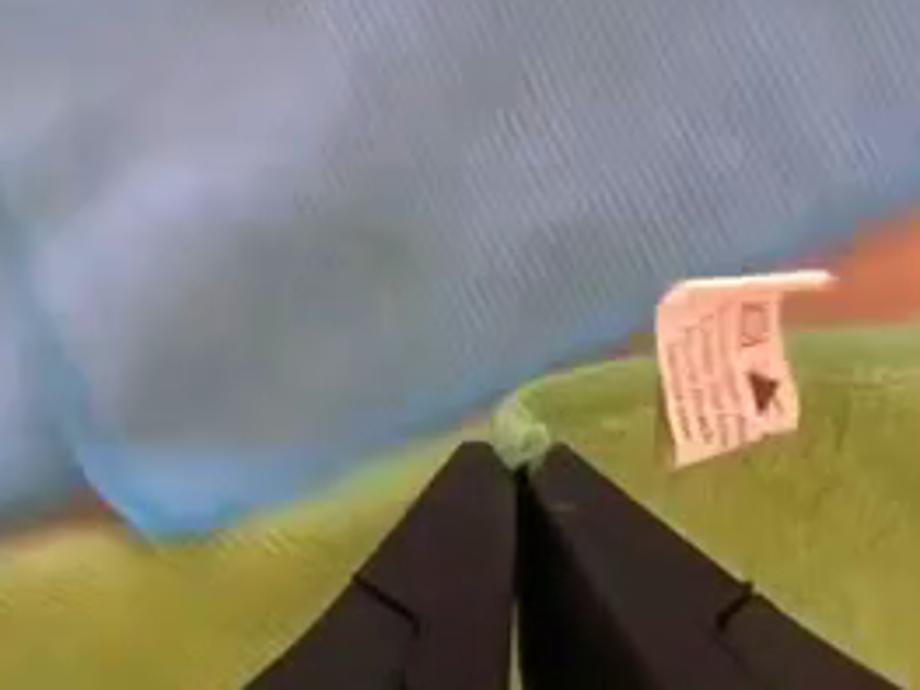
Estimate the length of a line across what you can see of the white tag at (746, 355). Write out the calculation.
True size ≈ 2.8 cm
Edge pixels: (740, 279), (754, 440)
Apparent size = √((754 − 740)² + (440 − 279)²) = 162 px
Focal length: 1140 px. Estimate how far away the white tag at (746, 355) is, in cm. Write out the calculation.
Distance from the camera = focal length × true size / apparent size = 1140 × 2.8 / 162 = 19.7 cm
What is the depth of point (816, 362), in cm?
19.5
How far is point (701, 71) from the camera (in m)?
0.189
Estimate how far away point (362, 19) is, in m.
0.192
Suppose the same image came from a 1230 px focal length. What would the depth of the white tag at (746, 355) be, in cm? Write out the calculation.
Distance from the camera = focal length × true size / apparent size = 1230 × 2.8 / 162 = 21.3 cm
